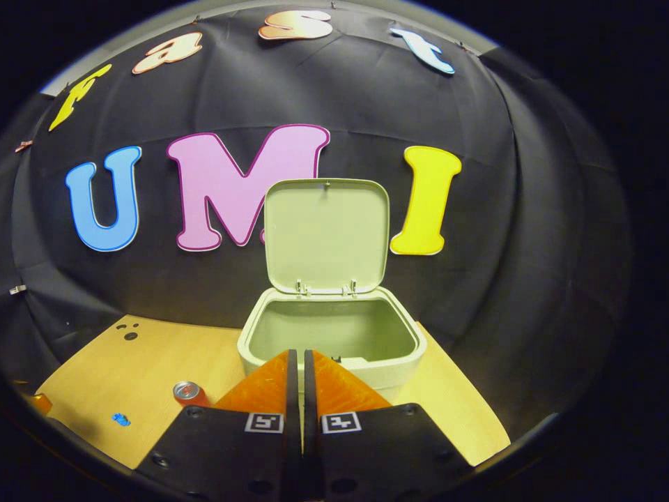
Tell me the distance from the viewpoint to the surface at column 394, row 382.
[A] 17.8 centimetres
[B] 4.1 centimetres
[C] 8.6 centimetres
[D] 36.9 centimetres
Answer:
A
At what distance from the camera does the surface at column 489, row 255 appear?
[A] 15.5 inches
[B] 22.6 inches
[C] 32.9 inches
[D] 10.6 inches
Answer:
B
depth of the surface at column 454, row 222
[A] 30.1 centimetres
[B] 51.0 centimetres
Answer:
B
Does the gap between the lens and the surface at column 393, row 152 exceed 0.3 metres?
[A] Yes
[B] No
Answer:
A
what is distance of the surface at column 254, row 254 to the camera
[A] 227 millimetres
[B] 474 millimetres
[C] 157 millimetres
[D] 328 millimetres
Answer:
B
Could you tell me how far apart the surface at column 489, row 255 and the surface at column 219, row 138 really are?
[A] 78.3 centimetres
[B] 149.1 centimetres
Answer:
A
